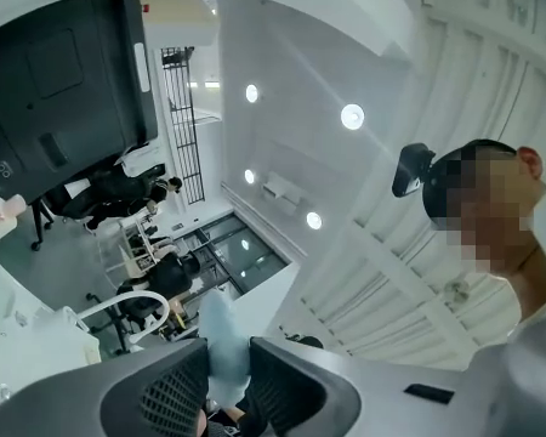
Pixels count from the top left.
Pixel 279,321 — depth? A rough figure will do. Spell it out.
Answer:
Three hundred eighty-two centimetres
What distance is pixel 119,338 from the camera at? A rough figure will do. Spell it out.
Answer:
One hundred ten centimetres
How far into the scene is pixel 243,141, counting from the camera? A rough figure will do. Spell it out.
Answer:
Six hundred twenty-seven centimetres
For this image, is the camera closer to pixel 77,157 or not, when compared with pixel 205,210? (Y/N)
Answer:
Y
Estimate depth: pixel 402,244. A rough figure will do. Spell it out.
Answer:
One hundred fifty-seven centimetres
